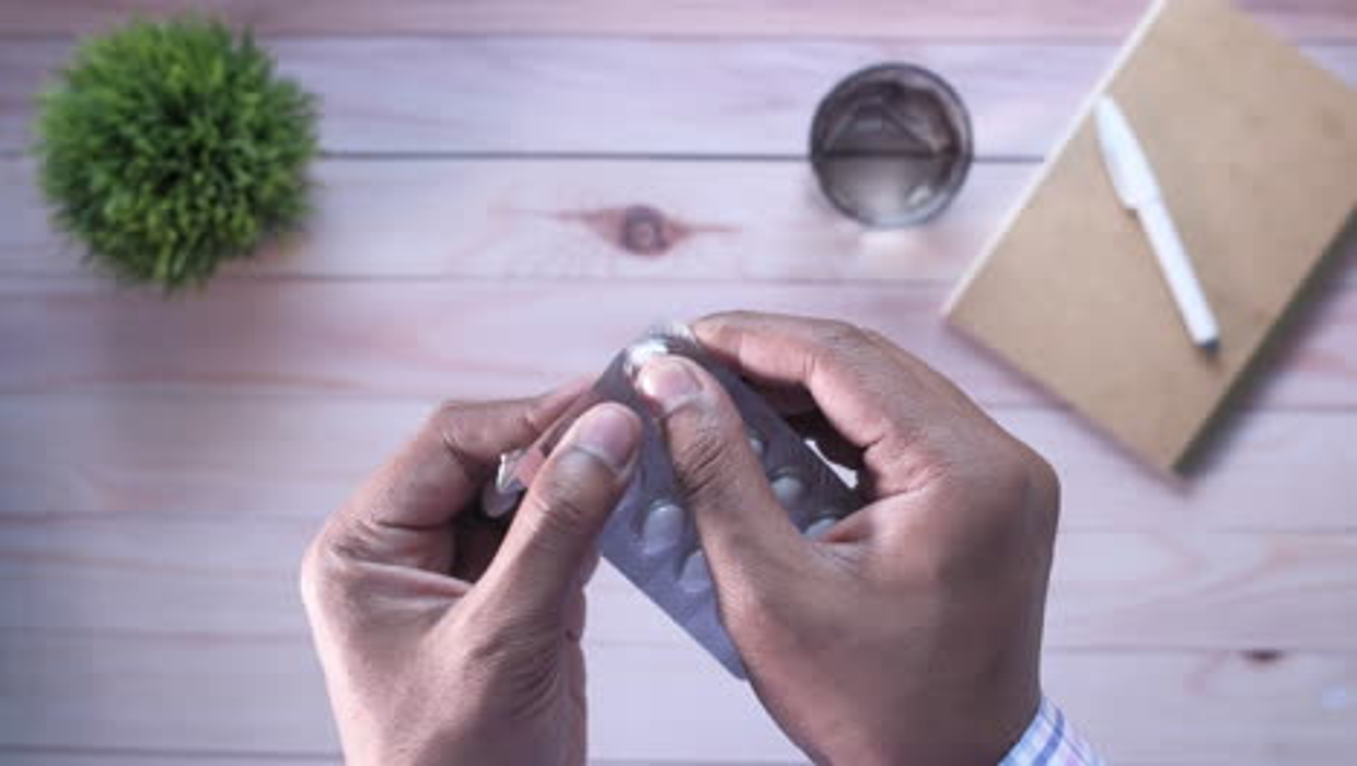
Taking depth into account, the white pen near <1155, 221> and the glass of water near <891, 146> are 14 centimetres apart.
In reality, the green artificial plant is 13 centimetres wide.
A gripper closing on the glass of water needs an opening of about 8 centimetres.
